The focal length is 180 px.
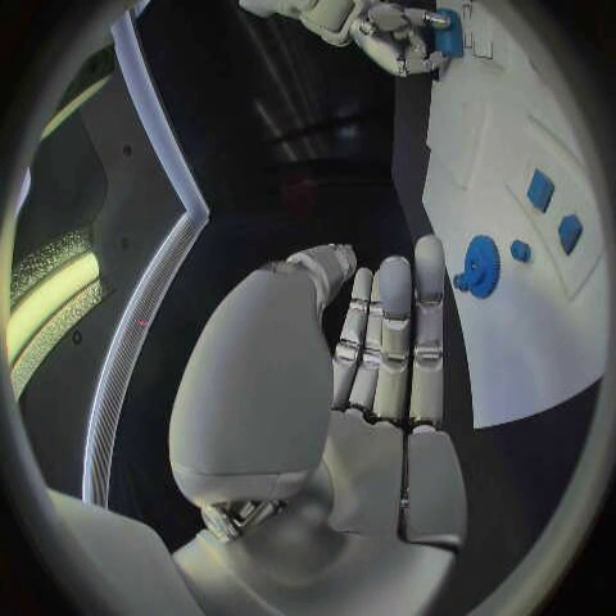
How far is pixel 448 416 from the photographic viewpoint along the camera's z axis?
231mm

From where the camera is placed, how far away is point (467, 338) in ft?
0.613
